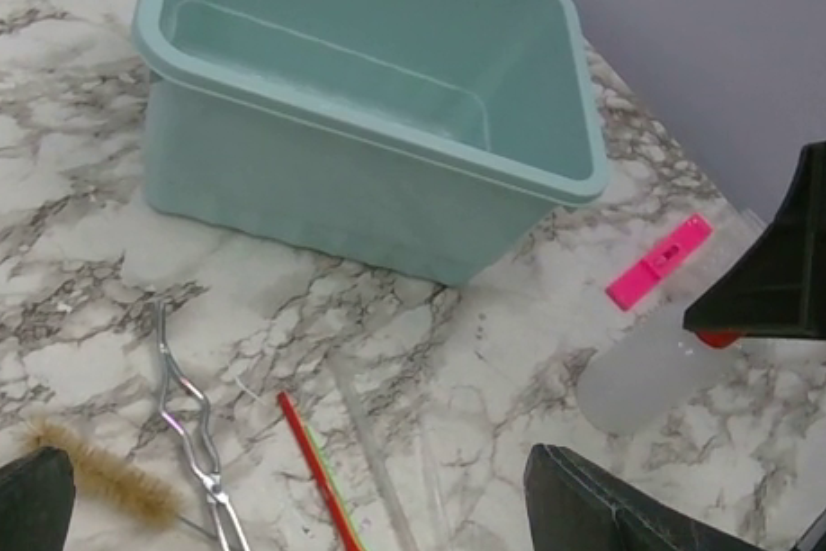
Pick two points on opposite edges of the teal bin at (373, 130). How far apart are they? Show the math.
Real size ~ 28.9 cm
Opposite edges: (133, 30), (604, 149)
Size in pixels = sqrt((604 - 133)**2 + (149 - 30)**2) = 486 px
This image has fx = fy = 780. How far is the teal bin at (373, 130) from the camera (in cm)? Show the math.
Distance = focal length * real size / size in pixels = 780 * 28.9 / 486 = 46.4 cm
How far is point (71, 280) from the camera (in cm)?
47.8
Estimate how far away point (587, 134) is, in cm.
49.4
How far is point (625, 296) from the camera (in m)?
0.652
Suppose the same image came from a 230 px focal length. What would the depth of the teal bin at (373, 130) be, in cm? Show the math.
Distance = focal length * real size / size in pixels = 230 * 28.9 / 486 = 13.7 cm
